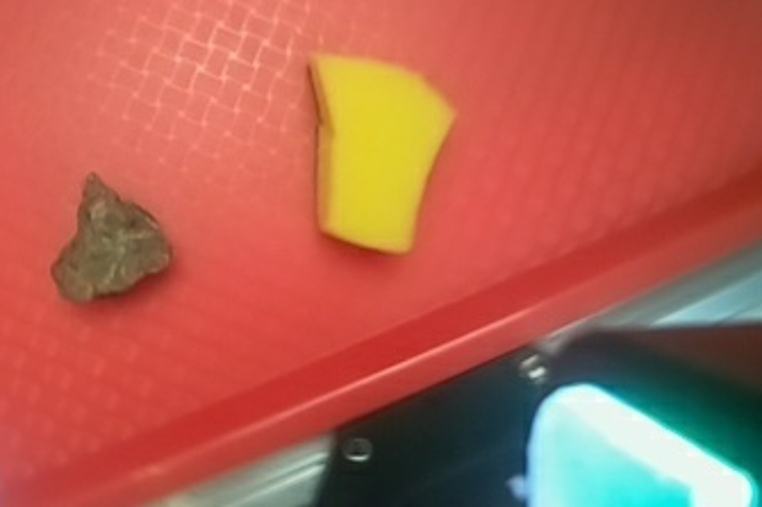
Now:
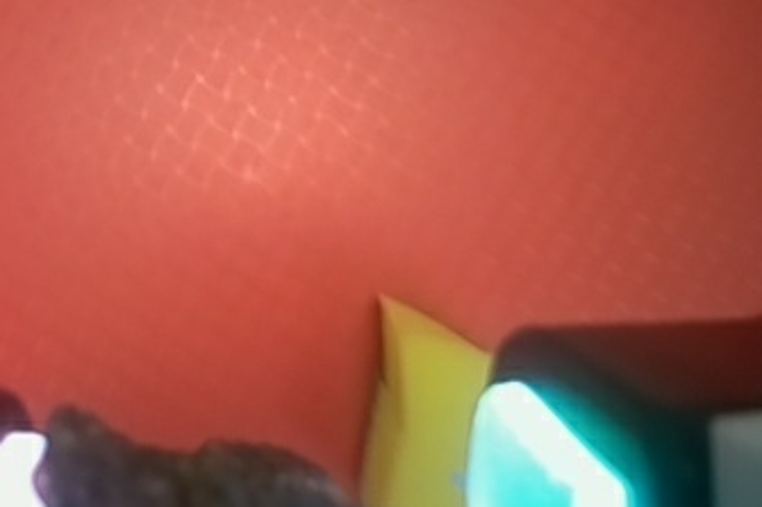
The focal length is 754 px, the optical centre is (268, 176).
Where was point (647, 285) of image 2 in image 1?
[528, 30]
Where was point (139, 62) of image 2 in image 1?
out of view
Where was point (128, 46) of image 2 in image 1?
out of view
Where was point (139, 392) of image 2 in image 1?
[116, 173]
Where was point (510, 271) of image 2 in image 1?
[410, 33]
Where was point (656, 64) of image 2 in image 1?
out of view
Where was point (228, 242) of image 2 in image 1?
[174, 42]
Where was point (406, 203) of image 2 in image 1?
out of view
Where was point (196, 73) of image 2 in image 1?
out of view
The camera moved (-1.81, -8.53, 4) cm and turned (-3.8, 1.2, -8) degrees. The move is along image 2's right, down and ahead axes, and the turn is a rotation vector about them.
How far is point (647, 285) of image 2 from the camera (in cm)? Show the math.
In image 1: (528, 30)
Lens distortion: small
With the camera's turn undone = (528, 30) rotated by (3.8, -1.2, 8) degrees = (535, 16)
Parallax in y = 16 − 285 = -269 px
Pixels from centre = 16 − 176 = -160 px
Depth = (focal length × move down − pixels from centre × move ahead) ÷ parallax = (754 × (-8.53) − (-160) × 4) ÷ (-269) = (-6431.62 − (-640)) ÷ (-269) = -5791.62 ÷ (-269) = 21.5 cm
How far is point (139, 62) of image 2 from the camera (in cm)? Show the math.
In image 1: out of view, so can't triangulate
Estimated depth ≈ 21.2 cm
